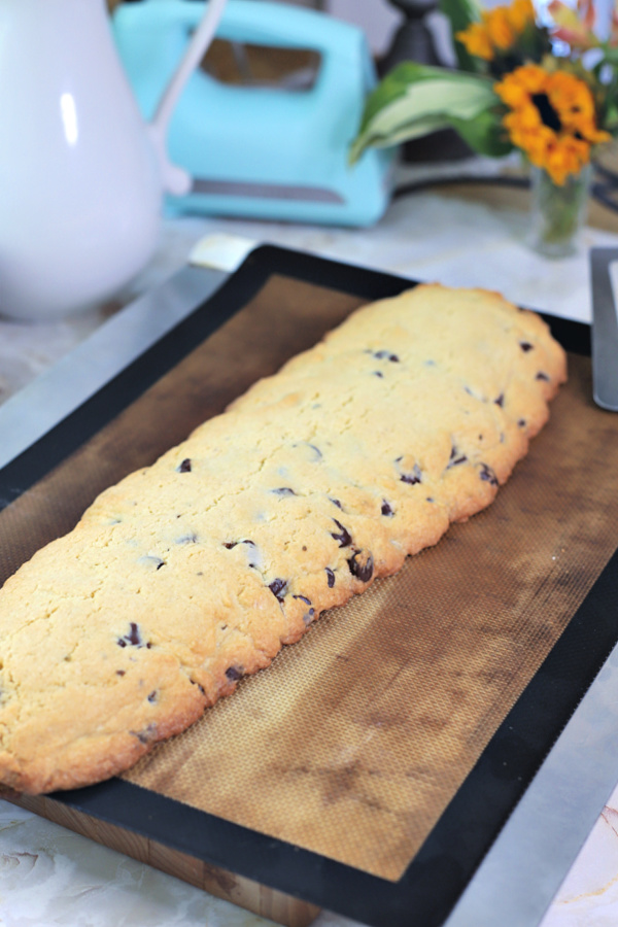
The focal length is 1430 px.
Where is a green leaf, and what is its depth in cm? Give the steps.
Location: (422, 106)
Edges: (361, 124), (492, 87)
Size in pixels = sqrt((492 - 361)^2 + (124 - 87)^2) = 136 px
Physical size ≈ 14.1 cm
Distance = focal length * physical size / size in pixels = 1430 * 14.1 / 136 = 148.3 cm
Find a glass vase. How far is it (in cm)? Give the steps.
Location: (558, 212)
Edges: (550, 256), (569, 175)
Size in pixels = sqrt((569 - 550)^2 + (256 - 175)^2) = 83 px
Physical size ≈ 8.8 cm
Distance = focal length * physical size / size in pixels = 1430 * 8.8 / 83 = 151.6 cm
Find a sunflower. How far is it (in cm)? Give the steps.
Location: (550, 118)
Edges: (517, 68), (581, 168)
Size in pixels = sqrt((581 - 517)^2 + (168 - 68)^2) = 119 px
Physical size ≈ 11.6 cm
Distance = focal length * physical size / size in pixels = 1430 * 11.6 / 119 = 139.4 cm
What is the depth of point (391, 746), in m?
1.02
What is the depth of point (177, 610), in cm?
104.5
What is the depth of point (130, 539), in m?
1.09
